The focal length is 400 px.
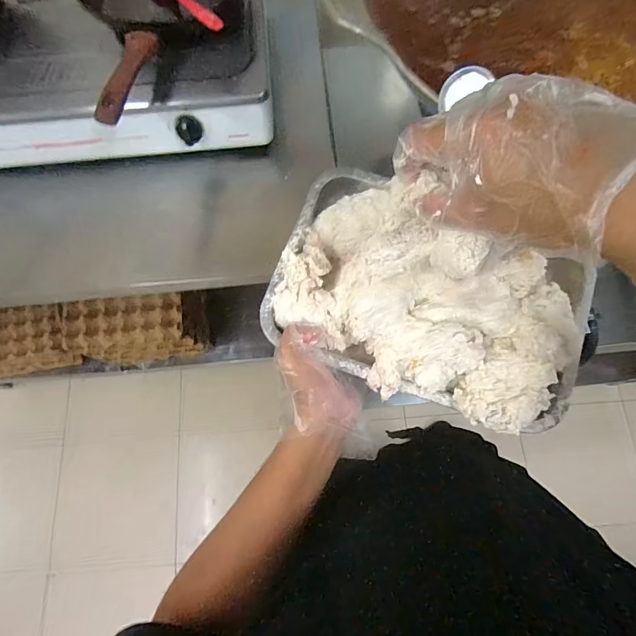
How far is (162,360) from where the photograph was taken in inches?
54.12

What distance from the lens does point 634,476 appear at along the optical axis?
1355mm

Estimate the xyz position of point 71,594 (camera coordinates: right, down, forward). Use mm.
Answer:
(-823, 926, 1345)

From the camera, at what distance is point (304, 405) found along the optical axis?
35.7cm

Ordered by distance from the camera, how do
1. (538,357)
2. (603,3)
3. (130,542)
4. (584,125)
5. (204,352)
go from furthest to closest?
1. (130,542)
2. (204,352)
3. (603,3)
4. (538,357)
5. (584,125)

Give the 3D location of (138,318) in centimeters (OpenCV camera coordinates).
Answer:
(-48.0, 0.0, 107.9)

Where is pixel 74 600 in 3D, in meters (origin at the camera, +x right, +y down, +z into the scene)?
(-0.817, 0.947, 1.351)

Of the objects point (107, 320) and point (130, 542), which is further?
point (130, 542)

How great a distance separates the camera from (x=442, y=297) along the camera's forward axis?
1.304 feet

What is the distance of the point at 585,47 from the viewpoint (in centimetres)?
44.9

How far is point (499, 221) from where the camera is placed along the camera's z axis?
0.227 m

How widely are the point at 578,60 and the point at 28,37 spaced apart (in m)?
0.983

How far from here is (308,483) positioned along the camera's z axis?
0.368 m

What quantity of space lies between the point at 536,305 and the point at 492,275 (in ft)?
0.162

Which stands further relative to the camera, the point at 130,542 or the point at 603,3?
the point at 130,542

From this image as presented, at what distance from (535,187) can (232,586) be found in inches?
14.85

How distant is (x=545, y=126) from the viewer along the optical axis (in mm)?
205

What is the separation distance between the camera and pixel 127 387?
5.105 feet

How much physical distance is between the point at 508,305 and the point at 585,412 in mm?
1402

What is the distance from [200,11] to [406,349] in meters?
0.566

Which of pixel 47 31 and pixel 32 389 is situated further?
pixel 32 389

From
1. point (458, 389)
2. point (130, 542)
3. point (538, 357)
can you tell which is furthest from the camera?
point (130, 542)

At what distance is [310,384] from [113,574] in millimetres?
1561
